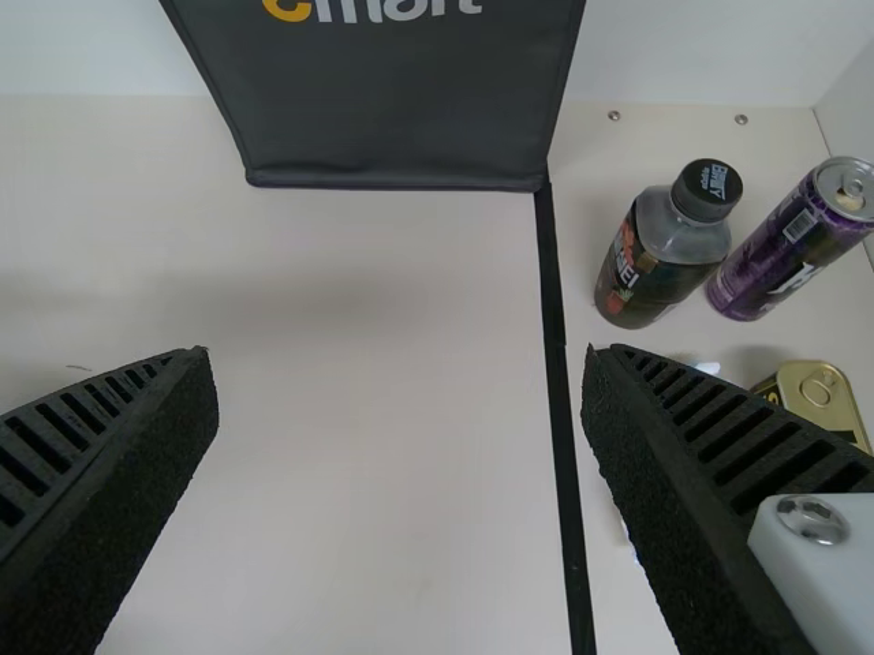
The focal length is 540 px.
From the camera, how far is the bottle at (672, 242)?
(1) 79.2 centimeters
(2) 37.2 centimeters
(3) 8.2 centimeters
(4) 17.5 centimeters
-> (2) 37.2 centimeters
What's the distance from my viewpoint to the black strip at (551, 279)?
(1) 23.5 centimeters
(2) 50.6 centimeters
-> (2) 50.6 centimeters
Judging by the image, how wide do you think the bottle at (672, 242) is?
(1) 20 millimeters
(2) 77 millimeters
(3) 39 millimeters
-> (2) 77 millimeters
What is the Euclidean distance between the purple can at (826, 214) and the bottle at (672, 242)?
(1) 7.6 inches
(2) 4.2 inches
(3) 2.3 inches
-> (2) 4.2 inches
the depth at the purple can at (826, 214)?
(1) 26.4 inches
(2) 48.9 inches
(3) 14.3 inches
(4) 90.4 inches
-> (3) 14.3 inches
